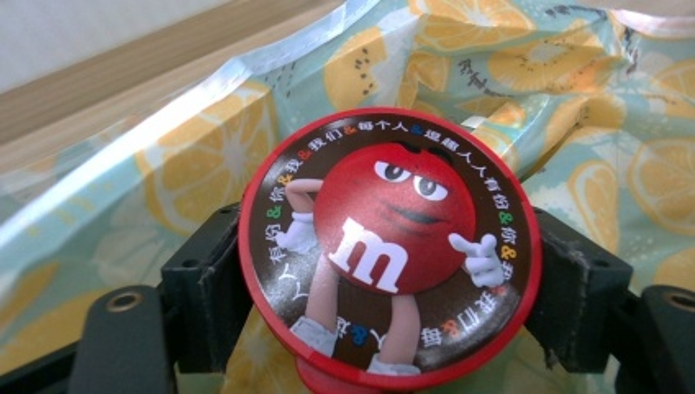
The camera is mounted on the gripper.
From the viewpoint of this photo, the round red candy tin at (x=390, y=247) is 0.06 meters away.
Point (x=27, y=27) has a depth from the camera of 0.13 meters.
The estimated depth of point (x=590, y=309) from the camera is 0.06 meters.
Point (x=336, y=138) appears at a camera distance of 0.07 meters.
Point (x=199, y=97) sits 0.09 meters from the camera.
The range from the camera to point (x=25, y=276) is 0.06 meters.
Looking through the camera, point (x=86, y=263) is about 0.07 meters away.
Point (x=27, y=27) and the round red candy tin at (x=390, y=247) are 0.15 meters apart.
